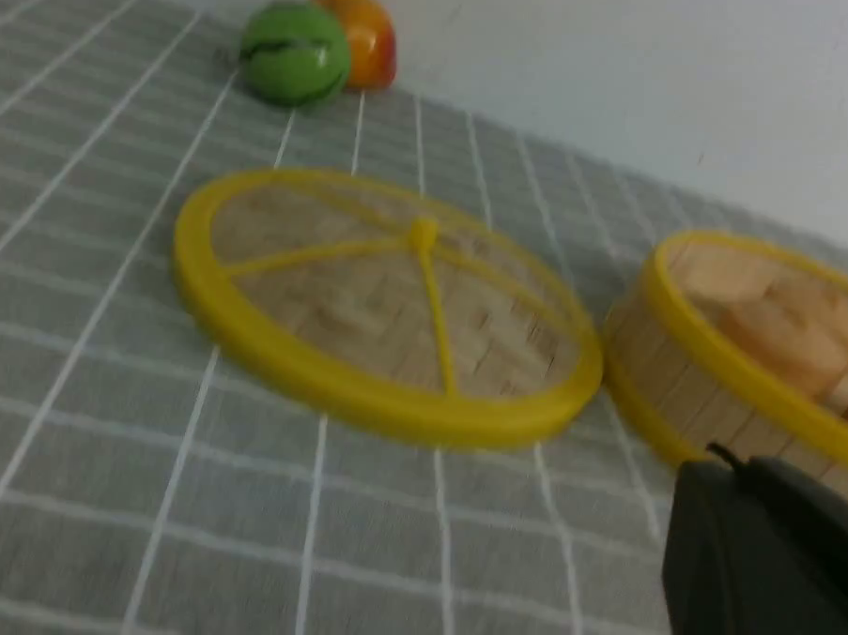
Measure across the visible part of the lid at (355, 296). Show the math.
Real size: about 20.1 cm
Edge pixels: (176, 230), (596, 387)
Size in pixels = sqrt((596 - 176)^2 + (387 - 230)^2) = 448 px
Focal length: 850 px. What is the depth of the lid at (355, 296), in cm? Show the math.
Distance from the camera = focal length * real size / size in pixels = 850 * 20.1 / 448 = 38.1 cm
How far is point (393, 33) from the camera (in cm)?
67.9
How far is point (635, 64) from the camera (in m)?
0.743
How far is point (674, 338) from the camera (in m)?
0.385
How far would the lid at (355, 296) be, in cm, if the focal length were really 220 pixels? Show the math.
Distance from the camera = focal length * real size / size in pixels = 220 * 20.1 / 448 = 9.9 cm
